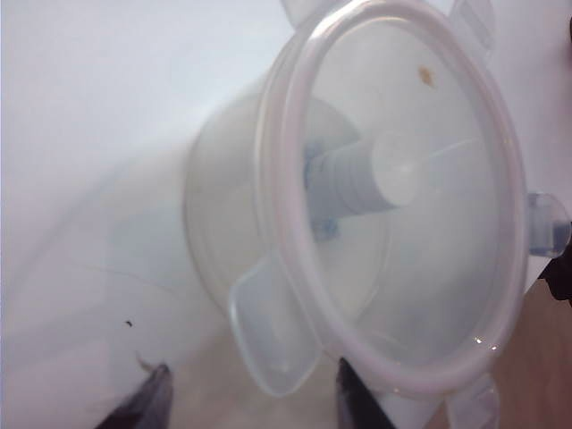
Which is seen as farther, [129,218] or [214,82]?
[214,82]

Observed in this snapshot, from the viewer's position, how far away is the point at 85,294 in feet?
0.50

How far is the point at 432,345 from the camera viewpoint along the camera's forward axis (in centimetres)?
19.3

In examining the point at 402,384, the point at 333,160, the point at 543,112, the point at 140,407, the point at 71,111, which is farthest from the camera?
the point at 543,112

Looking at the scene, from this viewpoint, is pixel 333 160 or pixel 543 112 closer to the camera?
pixel 333 160

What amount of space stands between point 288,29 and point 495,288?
17.7 centimetres

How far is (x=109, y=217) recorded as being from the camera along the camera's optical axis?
6.38 inches

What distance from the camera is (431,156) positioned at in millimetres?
229

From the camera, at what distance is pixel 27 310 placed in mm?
140

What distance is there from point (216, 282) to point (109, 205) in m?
0.06

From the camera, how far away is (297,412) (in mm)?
210

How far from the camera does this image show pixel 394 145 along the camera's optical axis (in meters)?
0.17

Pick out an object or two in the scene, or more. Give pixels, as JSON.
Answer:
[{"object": "lid", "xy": [420, 232]}]

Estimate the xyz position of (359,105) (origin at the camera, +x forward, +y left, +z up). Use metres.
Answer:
(0.239, -0.039, 0.065)

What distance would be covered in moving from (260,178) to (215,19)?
0.12 m

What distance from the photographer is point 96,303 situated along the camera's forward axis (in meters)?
0.15

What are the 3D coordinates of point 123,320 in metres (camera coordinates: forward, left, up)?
(0.161, 0.067, -0.042)

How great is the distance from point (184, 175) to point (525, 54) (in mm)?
440
